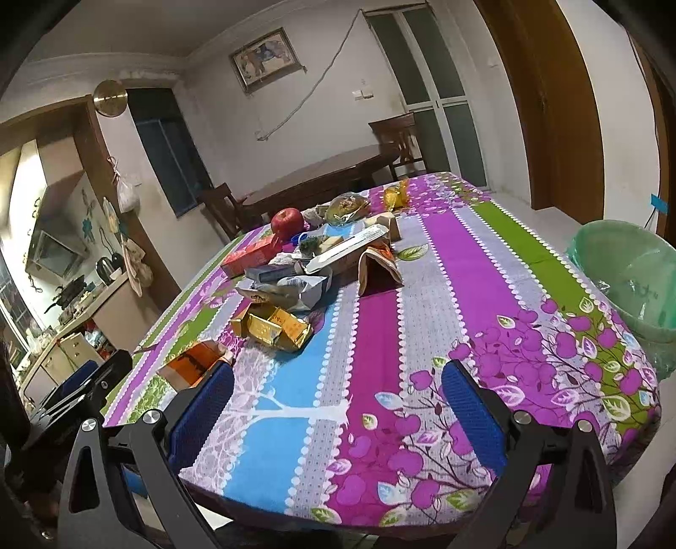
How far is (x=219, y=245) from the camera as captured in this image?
2103 mm

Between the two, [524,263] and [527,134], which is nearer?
[524,263]

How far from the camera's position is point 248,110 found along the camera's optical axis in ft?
6.51

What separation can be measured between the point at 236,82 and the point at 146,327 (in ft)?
7.69

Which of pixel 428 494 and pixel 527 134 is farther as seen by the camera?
pixel 527 134

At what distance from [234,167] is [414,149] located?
1801 millimetres

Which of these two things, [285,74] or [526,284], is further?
[285,74]

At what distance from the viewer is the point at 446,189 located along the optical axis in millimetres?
545

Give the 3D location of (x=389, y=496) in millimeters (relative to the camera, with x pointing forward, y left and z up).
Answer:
(123, -33, -134)

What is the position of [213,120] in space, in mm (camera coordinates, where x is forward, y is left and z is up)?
(2031, 1277, 1714)

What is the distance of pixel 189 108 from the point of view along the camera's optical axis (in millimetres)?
1872

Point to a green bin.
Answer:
(625, 275)

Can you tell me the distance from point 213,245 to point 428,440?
2.24 metres

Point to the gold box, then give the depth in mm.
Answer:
(275, 327), 270 mm

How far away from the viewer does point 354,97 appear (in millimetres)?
1899

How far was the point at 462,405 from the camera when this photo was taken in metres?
0.09

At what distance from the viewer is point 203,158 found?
216.3 centimetres

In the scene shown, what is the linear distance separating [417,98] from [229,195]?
2007mm

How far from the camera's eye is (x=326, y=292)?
0.35 metres
